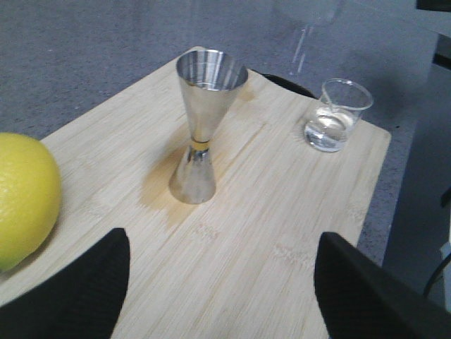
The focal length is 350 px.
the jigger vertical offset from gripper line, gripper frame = Up by 6 millimetres
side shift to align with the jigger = Left by 15 millimetres
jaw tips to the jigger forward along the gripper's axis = 135 millimetres
